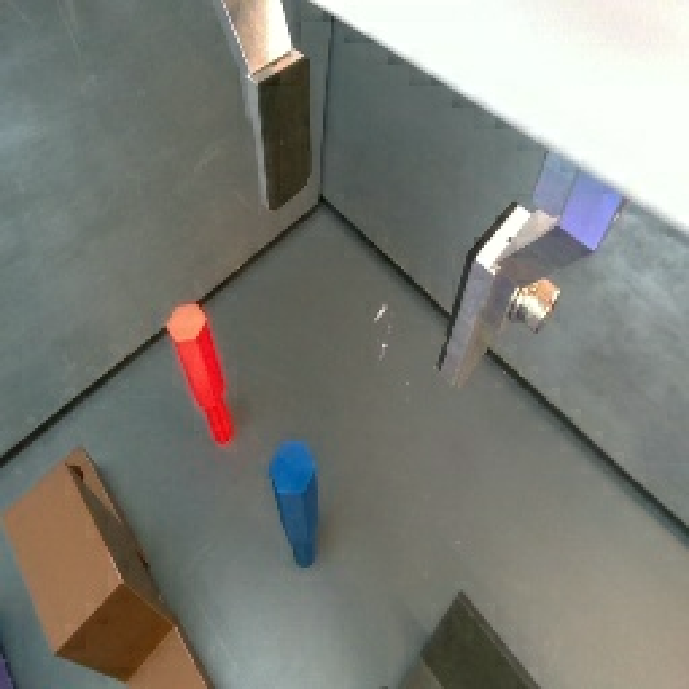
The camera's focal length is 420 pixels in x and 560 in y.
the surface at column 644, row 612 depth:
26 centimeters.
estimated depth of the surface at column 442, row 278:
37 centimeters.
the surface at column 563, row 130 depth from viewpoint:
6 centimeters.
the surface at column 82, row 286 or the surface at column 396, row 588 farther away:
The surface at column 82, row 286.
